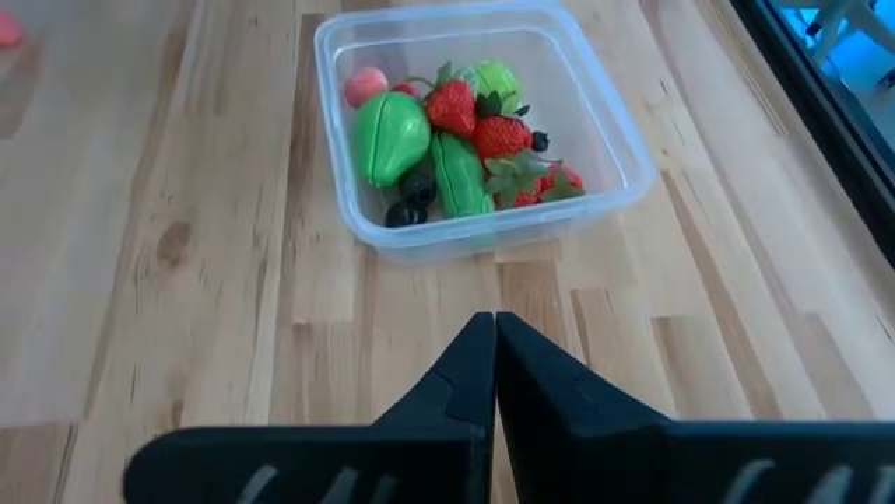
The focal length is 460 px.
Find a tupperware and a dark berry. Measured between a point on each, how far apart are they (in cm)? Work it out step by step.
Tupperware: pixel (523, 34), depth ≈ 32.2 cm
Dark berry: pixel (406, 214), depth ≈ 29.1 cm
Gap across the image ≈ 15.4 cm
Depth gap = 32.2 - 29.1 = 3.1 cm
Straight-line distance = √(gap across the image² + depth gap²) = √(15.4² + 3.1²) = 15.7 cm
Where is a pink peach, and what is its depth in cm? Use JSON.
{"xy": [368, 83], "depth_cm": 29.8}
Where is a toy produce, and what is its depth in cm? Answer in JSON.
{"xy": [449, 146], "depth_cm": 29.5}
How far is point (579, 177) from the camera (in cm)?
30.5
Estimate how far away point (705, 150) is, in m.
0.352
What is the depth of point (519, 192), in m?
0.295
